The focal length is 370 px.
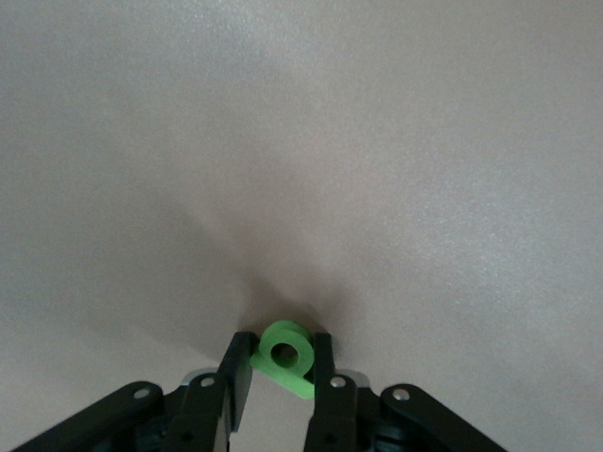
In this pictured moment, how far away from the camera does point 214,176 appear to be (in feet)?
0.469

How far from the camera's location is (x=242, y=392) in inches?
5.44

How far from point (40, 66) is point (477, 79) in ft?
0.536

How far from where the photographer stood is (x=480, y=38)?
13.2 centimetres

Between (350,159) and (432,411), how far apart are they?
0.089 metres

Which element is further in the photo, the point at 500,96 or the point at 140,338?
the point at 140,338

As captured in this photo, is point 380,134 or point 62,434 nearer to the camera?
point 62,434

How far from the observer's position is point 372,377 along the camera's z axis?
0.519ft

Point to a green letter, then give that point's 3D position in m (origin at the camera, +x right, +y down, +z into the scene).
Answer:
[287,358], at (-0.007, 0.055, 0.156)

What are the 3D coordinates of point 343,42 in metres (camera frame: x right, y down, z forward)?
(0.014, -0.068, 0.133)

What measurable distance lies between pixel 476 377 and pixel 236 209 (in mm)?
125

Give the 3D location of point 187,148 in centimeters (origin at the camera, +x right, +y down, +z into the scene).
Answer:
(-4.5, -3.2, 14.1)

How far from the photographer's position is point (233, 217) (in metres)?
0.146

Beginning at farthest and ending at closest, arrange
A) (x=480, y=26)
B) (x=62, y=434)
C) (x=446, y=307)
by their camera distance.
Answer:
(x=446, y=307) → (x=480, y=26) → (x=62, y=434)

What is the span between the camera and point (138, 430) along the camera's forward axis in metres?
0.104

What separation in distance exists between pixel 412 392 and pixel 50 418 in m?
0.162

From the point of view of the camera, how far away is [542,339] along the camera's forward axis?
154mm

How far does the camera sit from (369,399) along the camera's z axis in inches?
4.59
